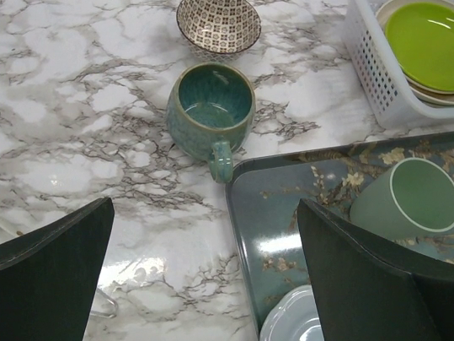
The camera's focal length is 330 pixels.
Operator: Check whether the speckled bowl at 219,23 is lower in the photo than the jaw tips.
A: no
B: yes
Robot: A: no
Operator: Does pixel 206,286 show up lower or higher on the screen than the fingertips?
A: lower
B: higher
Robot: A: lower
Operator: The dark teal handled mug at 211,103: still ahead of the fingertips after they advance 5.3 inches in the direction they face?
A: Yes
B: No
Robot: A: Yes
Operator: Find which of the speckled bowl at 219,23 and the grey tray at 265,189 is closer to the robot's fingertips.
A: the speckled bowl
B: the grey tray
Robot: B: the grey tray
